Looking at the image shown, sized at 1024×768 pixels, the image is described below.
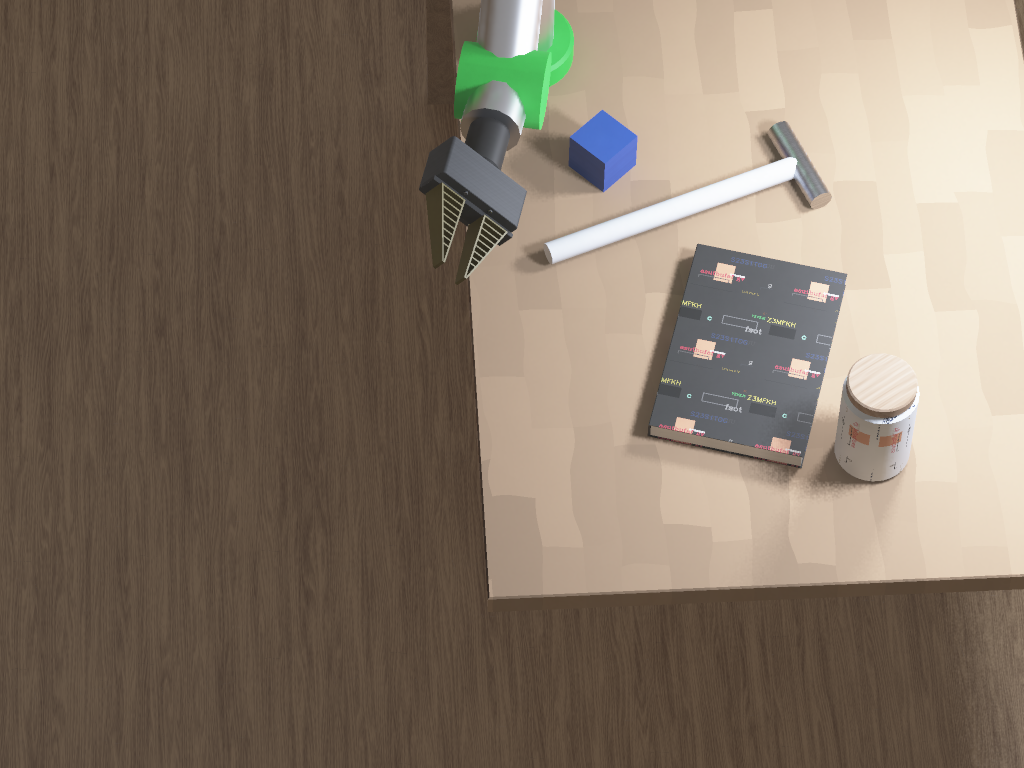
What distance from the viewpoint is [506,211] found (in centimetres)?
426.2

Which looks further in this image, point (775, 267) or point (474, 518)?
point (474, 518)

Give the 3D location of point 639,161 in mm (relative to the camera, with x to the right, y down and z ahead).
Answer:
(144, -251, 4637)

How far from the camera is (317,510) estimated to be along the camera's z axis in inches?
208.66

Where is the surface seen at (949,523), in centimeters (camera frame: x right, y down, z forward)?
(46.6, 14.9, 437.3)

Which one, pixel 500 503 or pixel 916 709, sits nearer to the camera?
pixel 500 503

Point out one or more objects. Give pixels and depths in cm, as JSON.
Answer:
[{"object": "book", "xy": [748, 355], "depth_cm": 446.3}, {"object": "hammer", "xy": [704, 198], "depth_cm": 458.0}]

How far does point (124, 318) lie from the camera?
17.929 ft

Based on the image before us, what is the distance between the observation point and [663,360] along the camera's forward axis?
4.486m

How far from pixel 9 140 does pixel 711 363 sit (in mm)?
1513

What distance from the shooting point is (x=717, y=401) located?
14.532 ft

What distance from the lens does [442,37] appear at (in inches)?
218.51

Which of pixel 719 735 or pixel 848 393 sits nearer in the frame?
pixel 848 393

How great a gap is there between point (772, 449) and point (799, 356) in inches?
4.94

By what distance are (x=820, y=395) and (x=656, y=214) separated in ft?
0.938

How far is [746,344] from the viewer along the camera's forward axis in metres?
4.472

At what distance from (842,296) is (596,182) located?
0.309m

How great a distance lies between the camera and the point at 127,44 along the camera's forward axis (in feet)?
18.780
